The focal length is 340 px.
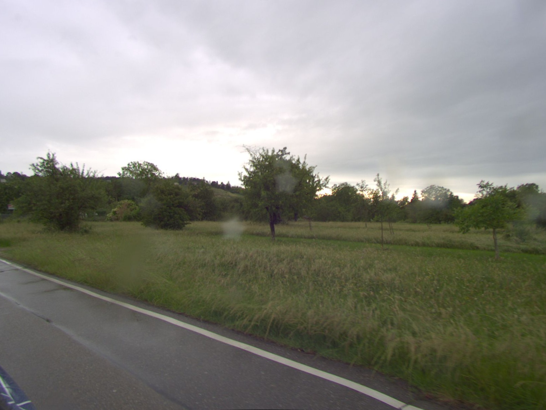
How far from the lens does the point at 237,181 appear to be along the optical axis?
22266mm

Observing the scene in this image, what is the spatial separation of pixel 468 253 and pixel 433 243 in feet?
12.9

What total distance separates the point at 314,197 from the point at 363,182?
13.9ft

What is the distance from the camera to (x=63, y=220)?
76.4 feet

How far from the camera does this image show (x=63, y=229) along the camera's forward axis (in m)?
23.5

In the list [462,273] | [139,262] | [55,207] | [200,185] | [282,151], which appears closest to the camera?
[462,273]

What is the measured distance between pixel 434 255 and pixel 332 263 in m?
8.23

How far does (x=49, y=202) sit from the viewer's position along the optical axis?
21.9 metres

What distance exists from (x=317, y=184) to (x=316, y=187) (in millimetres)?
363

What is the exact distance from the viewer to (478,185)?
15361 mm

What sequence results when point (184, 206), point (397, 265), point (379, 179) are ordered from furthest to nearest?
point (184, 206), point (379, 179), point (397, 265)

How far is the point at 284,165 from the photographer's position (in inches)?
918

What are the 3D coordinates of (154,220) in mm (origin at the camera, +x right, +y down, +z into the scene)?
(-10246, 1309, 29309)

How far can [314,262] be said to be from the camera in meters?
9.93

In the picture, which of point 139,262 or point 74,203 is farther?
point 74,203

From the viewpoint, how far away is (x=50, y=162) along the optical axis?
2308 cm

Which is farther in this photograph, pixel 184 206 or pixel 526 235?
pixel 184 206

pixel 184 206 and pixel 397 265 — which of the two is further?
pixel 184 206

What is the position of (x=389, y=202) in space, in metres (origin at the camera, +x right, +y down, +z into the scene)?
(5.74, -0.11, 16.89)

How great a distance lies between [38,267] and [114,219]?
149ft

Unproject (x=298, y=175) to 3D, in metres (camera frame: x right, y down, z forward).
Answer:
(1.65, -1.90, 22.51)

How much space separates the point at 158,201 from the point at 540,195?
36838 mm

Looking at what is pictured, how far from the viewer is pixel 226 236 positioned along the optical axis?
29946 millimetres
